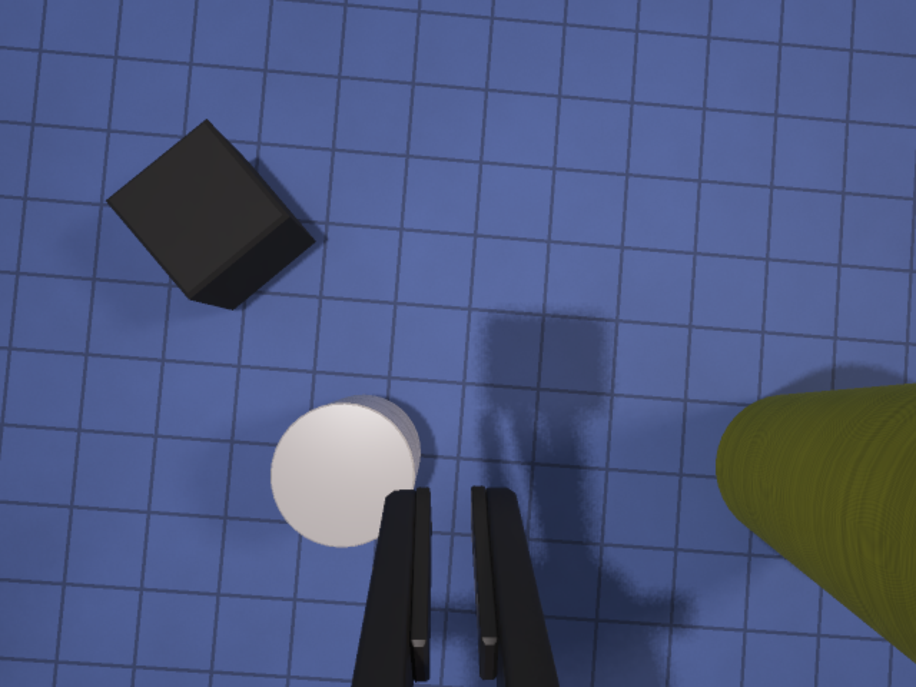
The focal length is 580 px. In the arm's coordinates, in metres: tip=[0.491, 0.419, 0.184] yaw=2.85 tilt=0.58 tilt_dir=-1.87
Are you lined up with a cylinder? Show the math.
Cylinder: at (344, 468)
Spot straight below the gripper: (446, 414)
Error right in the picture ≈ -0.031 m
Error up in the picture ≈ -0.011 m
Picture right, in the arm's axes = (cos(yaw), sin(yaw)) = (cos(2.85), sin(2.85)) = (-0.958, 0.287)
Picture up, in the arm's axes = (-sin(yaw), cos(yaw)) = (-0.287, -0.958)
Move = error right × picture right + error up × picture up = -0.031 × (-0.958, 0.287) + (-0.011) × (-0.287, -0.958) = (0.033, 0.002) m
Target = tip + move = (0.491, 0.419) + (0.033, 0.002) = (0.524, 0.421) m
Distance to move = √(0.033² + 0.002²) = 0.033 m
Lined up (within 0.02 m)? 0.033 ≥ 0.02, so no
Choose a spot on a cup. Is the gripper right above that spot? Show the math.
Cup: at (833, 494)
Spot straight below the gripper: (446, 414)
Error right in the picture ≈ 0.095 m
Error up in the picture ≈ -0.015 m
Picture right, in the arm's axes = (cos(yaw), sin(yaw)) = (cos(2.85), sin(2.85)) = (-0.958, 0.287)
Picture up, in the arm's axes = (-sin(yaw), cos(yaw)) = (-0.287, -0.958)
Move = error right × picture right + error up × picture up = 0.095 × (-0.958, 0.287) + (-0.015) × (-0.287, -0.958) = (-0.087, 0.042) m
Target = tip + move = (0.491, 0.419) + (-0.087, 0.042) = (0.404, 0.461) m
Distance to move = √((-0.087)² + 0.042²) = 0.097 m
Lined up (within 0.02 m)? 0.097 ≥ 0.02, so no
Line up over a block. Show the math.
Block: at (211, 219)
Spot straight below the gripper: (446, 414)
Error right in the picture ≈ -0.072 m
Error up in the picture ≈ 0.066 m
Picture right, in the arm's axes = (cos(yaw), sin(yaw)) = (cos(2.85), sin(2.85)) = (-0.958, 0.287)
Picture up, in the arm's axes = (-sin(yaw), cos(yaw)) = (-0.287, -0.958)
Move = error right × picture right + error up × picture up = -0.072 × (-0.958, 0.287) + 0.066 × (-0.287, -0.958) = (0.050, -0.084) m
Target = tip + move = (0.491, 0.419) + (0.050, -0.084) = (0.541, 0.335) m
Distance to move = √(0.050² + (-0.084)²) = 0.098 m
Already lined up (within 0.02 m)? 0.098 ≥ 0.02, so no
